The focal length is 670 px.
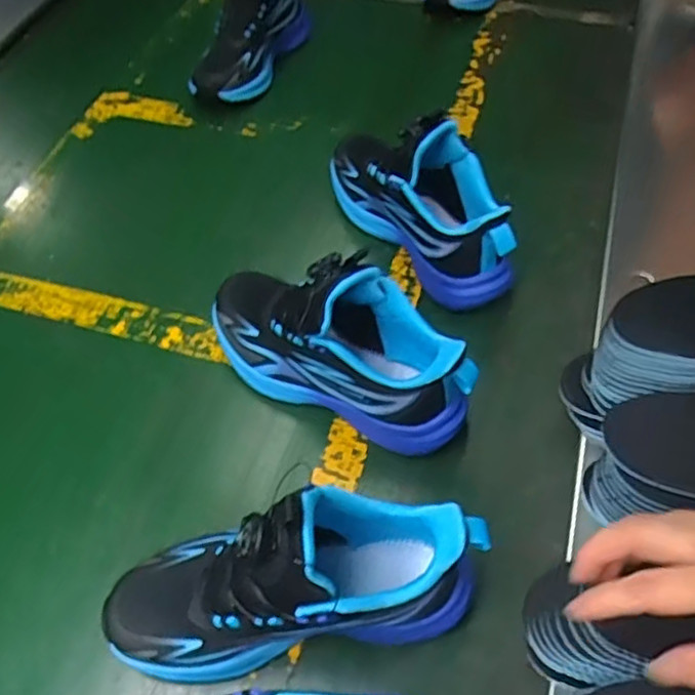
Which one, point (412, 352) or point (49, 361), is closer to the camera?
point (412, 352)

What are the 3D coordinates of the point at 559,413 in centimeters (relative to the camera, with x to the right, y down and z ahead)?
(16.6, 5.2, 52.7)

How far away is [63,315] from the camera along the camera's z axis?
25.38 inches

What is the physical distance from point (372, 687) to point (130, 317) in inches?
15.26

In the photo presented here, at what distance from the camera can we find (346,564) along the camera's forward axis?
461mm

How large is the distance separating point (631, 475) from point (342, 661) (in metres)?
0.222

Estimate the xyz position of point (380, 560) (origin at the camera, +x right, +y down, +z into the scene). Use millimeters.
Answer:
(23, 146, 462)

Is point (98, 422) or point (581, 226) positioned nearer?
point (98, 422)

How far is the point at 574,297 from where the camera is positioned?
626 millimetres

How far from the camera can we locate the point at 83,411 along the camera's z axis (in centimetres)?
58.1

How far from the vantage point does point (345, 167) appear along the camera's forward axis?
673 millimetres

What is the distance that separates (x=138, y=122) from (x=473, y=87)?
416mm

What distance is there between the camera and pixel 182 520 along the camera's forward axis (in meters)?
0.522

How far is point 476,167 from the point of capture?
581 mm

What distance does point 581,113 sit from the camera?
82.3 centimetres

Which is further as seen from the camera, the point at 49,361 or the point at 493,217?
the point at 49,361

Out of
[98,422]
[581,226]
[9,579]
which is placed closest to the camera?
[9,579]

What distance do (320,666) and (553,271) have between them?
41.0cm

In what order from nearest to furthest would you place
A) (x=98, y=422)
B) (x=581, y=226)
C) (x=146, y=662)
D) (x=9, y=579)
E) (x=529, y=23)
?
1. (x=146, y=662)
2. (x=9, y=579)
3. (x=98, y=422)
4. (x=581, y=226)
5. (x=529, y=23)

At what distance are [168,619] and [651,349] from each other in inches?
13.90

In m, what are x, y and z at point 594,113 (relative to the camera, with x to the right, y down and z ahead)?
(0.305, -0.289, 0.832)

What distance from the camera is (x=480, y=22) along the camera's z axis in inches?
37.16

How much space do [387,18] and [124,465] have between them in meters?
0.754
